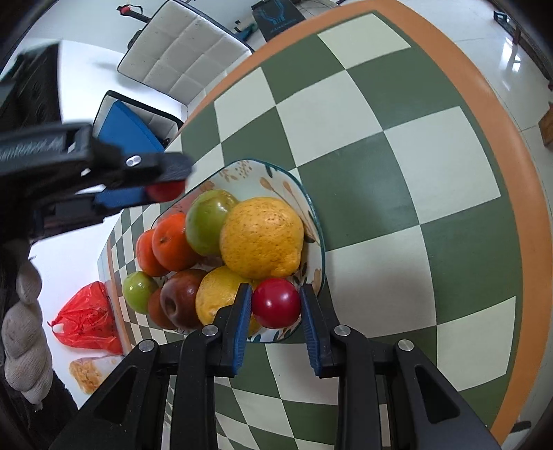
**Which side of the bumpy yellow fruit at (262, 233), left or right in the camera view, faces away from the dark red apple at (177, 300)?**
right

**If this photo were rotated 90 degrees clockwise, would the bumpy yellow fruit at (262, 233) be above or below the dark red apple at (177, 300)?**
below

